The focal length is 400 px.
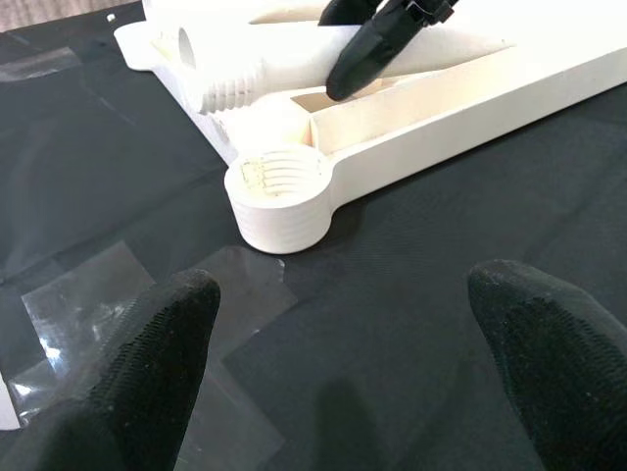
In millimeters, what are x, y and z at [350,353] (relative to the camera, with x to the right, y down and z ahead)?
(13, 52, 173)

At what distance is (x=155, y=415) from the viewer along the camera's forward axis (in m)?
0.066

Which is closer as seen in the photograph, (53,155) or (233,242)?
(233,242)

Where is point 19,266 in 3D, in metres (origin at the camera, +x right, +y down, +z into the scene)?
(-0.163, 0.018, 0.215)

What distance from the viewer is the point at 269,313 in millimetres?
187

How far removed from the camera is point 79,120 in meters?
0.333

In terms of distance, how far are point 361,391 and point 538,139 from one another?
0.719 feet

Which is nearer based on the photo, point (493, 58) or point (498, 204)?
point (498, 204)

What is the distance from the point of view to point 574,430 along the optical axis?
6.5cm

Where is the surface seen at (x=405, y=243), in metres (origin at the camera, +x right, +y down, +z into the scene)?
(0.046, 0.006, 0.216)

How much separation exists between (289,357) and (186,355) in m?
0.099

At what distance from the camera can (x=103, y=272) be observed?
209 millimetres

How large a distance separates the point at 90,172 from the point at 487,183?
0.266 m

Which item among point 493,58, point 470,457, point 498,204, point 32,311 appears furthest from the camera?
point 493,58

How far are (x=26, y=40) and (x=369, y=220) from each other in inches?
21.17

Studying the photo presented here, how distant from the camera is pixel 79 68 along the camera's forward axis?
0.417 meters

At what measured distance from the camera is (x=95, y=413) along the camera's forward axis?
5.5 cm

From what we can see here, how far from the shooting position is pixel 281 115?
0.236 m

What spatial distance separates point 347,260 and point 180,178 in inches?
5.29

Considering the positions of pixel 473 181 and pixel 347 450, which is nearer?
pixel 347 450

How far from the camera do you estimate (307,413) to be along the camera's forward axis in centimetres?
15.5

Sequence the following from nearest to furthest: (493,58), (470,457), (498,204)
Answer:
(470,457), (498,204), (493,58)

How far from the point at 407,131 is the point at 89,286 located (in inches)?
7.30
